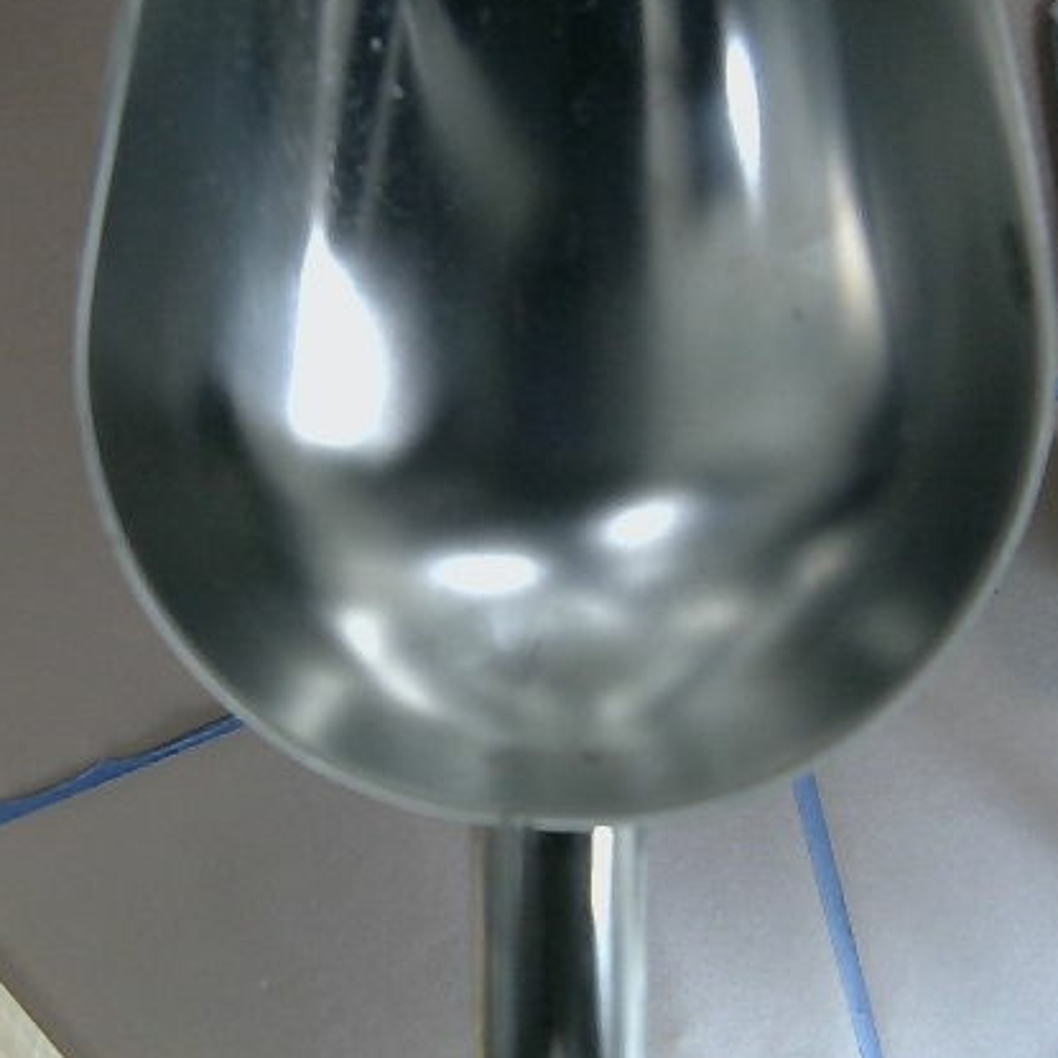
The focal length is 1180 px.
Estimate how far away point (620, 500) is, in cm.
14.3
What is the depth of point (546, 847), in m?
0.118
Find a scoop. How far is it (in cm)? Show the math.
Pixel: (559, 335)
Opposite edges: (105, 512), (1026, 512)
Size in pixels = 1026 - 105 = 921 px
True size ~ 11.1 cm
Depth = focal length * true size / size in pixels = 1180 * 11.1 / 921 = 14.2 cm
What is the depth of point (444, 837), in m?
0.480
